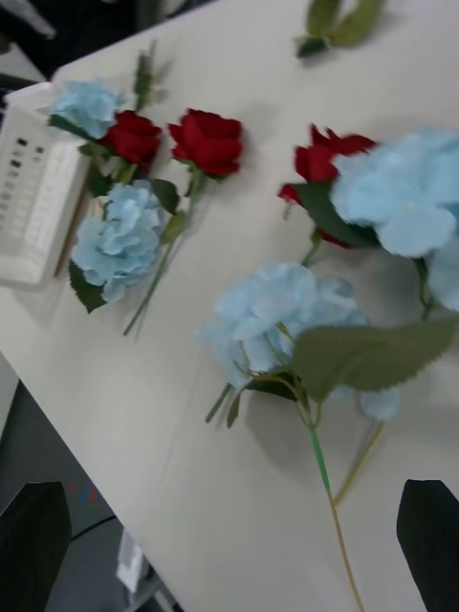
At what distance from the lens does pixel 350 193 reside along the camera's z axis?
0.746 ft

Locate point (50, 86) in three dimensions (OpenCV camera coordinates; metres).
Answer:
(-0.303, -0.385, 0.647)

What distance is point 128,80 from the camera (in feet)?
2.30

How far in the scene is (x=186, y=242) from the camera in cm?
49.2

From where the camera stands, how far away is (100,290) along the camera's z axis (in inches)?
21.43

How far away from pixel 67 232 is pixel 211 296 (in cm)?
41.3

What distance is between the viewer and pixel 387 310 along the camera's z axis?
30.4 centimetres

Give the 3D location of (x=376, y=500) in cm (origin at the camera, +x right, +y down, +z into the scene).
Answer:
(11.6, 14.8, 28.4)

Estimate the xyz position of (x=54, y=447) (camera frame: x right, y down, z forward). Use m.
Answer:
(-0.980, 0.807, 2.155)

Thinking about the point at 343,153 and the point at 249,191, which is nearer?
the point at 343,153

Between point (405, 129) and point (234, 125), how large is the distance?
0.18 metres

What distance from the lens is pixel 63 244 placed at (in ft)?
2.46

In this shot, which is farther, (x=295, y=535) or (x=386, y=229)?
(x=295, y=535)

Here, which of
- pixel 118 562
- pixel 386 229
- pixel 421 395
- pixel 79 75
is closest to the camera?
pixel 386 229

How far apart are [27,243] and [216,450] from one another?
2.389 ft

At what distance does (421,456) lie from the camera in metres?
0.27

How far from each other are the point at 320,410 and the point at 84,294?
0.37 meters

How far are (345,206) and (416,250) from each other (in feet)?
0.17

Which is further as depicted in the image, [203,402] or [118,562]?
[118,562]

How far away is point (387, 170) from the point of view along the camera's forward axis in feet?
0.73

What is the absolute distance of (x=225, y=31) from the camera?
1.703 feet

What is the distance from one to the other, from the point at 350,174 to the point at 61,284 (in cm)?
63.9

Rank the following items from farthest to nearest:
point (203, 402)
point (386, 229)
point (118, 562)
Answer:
point (118, 562) > point (203, 402) > point (386, 229)
